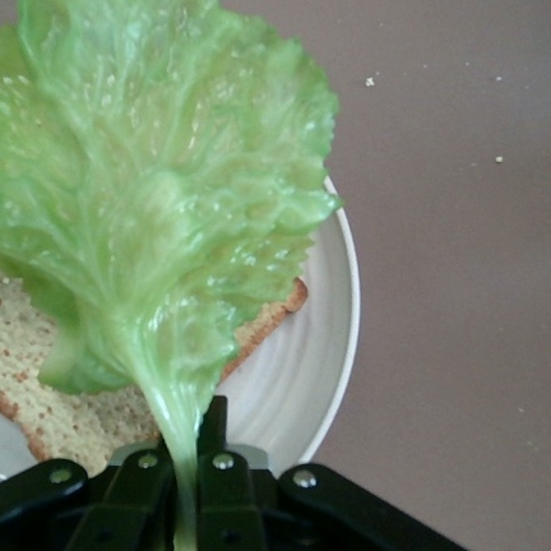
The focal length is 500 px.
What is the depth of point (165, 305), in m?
0.118
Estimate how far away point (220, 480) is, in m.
0.110
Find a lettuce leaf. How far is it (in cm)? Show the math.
Pixel: (116, 183)
Endpoints: (25, 290), (260, 19)
Span in pixels = √((260 − 25)² + (290 − 19)²) = 359 px
True span ≈ 8.9 cm
Distance = focal length × true span / span in pixels = 500 × 8.9 / 359 = 12.4 cm
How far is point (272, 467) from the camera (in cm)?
18.4
